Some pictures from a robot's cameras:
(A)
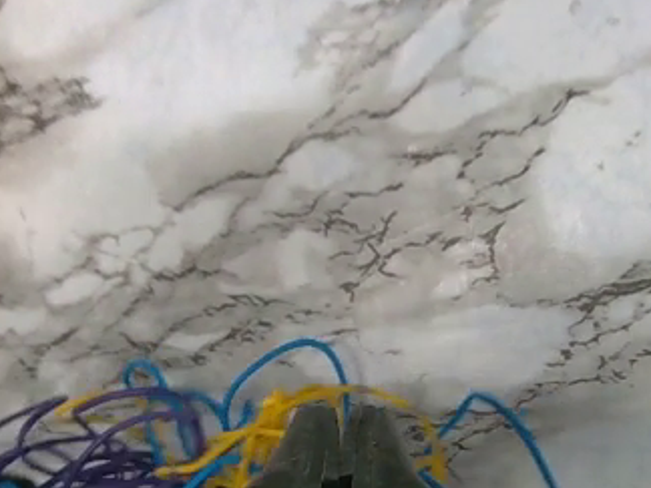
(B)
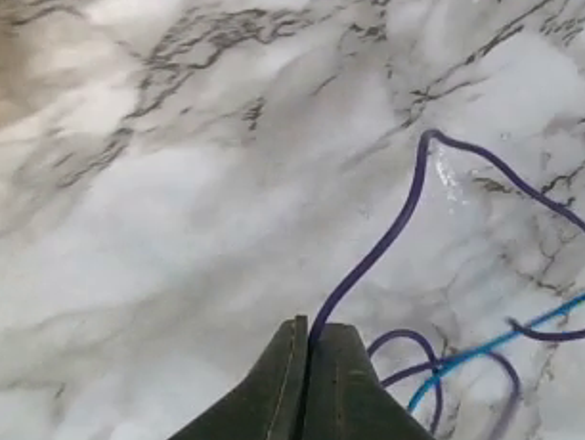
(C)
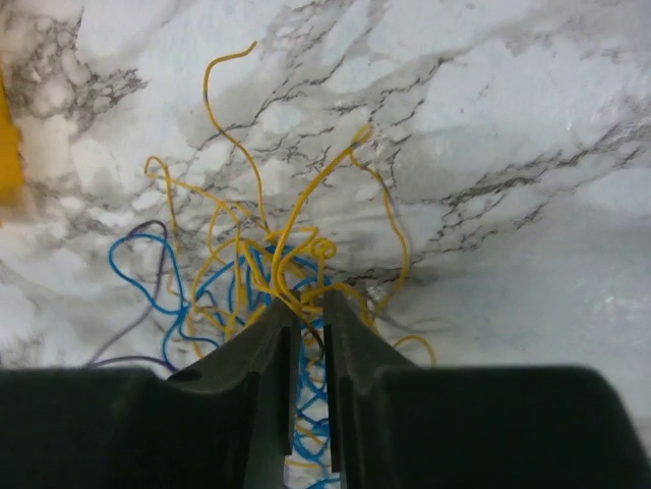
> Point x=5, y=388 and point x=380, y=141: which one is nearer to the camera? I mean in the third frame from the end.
point x=380, y=141
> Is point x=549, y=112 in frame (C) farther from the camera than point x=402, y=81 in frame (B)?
no
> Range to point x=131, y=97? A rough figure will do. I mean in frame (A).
255 mm
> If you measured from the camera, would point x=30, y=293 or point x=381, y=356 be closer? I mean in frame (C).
point x=381, y=356
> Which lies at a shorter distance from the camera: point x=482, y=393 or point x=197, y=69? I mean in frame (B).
point x=197, y=69
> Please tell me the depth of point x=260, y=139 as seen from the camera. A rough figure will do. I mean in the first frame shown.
233 mm
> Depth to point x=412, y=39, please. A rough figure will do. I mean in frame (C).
147 mm
